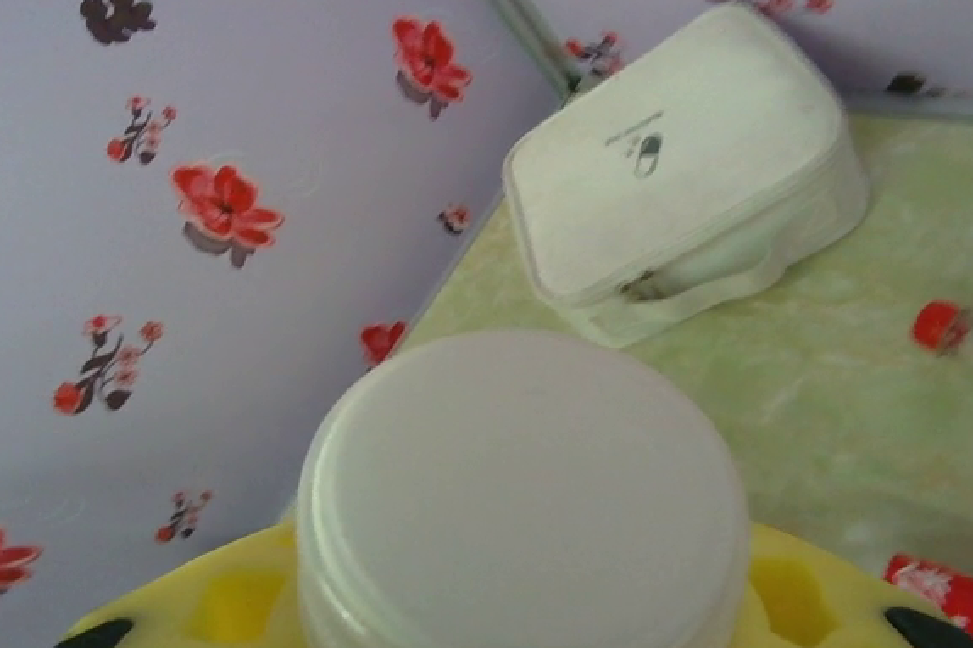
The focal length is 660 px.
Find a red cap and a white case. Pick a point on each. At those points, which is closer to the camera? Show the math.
Red cap: pixel (939, 326), depth ≈ 37.9 cm
White case: pixel (668, 194), depth ≈ 49.5 cm
Depths: 37.9 < 49.5
Closer to the camera: red cap
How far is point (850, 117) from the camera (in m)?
0.544
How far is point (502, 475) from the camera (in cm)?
7.0
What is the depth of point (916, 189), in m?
0.476
